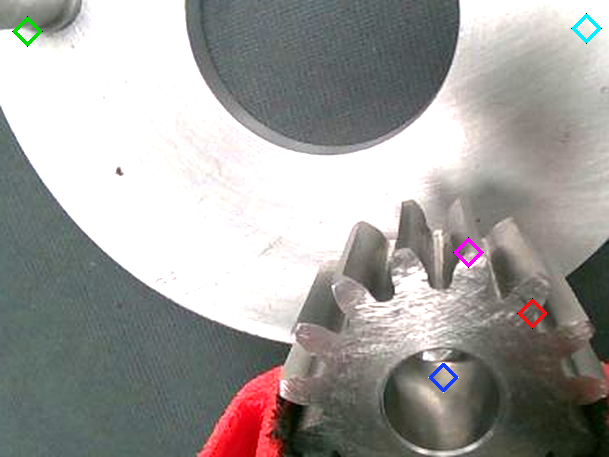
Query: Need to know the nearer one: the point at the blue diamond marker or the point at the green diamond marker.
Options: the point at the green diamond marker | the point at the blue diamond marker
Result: the point at the blue diamond marker
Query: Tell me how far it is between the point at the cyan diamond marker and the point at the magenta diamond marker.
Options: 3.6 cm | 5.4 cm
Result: 5.4 cm
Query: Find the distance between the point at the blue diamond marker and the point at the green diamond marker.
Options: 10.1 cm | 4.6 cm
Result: 10.1 cm
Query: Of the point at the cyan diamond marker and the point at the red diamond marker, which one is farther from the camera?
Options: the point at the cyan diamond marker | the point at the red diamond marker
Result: the point at the cyan diamond marker
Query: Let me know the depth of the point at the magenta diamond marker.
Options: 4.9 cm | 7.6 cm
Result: 7.6 cm
